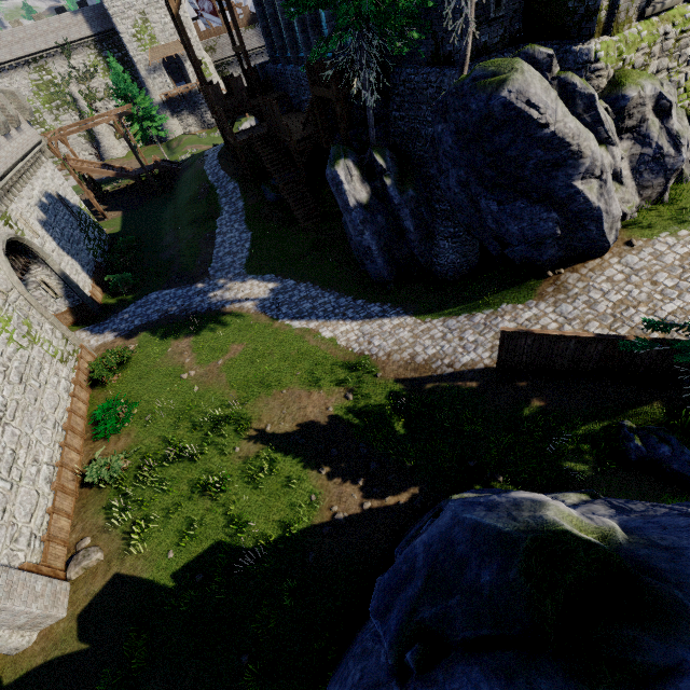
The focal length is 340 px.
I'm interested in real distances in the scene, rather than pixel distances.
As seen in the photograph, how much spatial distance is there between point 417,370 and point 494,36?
13077 mm

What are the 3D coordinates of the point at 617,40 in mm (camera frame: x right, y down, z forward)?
(9185, -10276, 11641)

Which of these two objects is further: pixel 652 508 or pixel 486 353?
pixel 486 353

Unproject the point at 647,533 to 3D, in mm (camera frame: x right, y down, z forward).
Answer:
(4533, 2820, 5172)

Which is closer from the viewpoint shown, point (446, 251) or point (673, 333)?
point (673, 333)

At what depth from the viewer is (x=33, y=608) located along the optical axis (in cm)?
973

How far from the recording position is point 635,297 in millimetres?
11477

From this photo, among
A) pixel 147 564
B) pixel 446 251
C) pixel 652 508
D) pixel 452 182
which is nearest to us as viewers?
pixel 652 508

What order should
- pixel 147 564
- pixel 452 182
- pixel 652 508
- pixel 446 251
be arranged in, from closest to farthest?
pixel 652 508
pixel 147 564
pixel 452 182
pixel 446 251

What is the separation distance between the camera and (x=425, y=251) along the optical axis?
17672 millimetres

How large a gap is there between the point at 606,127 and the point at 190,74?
6141cm

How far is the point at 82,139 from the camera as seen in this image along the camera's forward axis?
53.3 meters

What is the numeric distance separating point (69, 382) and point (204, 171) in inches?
921

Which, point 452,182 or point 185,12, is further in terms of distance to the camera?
point 185,12

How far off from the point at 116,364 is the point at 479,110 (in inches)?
800

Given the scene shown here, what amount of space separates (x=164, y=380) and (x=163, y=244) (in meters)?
16.1

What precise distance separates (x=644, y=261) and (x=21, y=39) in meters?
72.1

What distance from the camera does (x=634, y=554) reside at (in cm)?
461

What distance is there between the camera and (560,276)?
13.0 meters

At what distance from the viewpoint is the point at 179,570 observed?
10.7m

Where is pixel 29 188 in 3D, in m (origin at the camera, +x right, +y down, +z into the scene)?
(-20.74, -10.32, 22.69)

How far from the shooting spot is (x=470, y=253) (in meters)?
16.6

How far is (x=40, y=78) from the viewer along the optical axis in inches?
1884
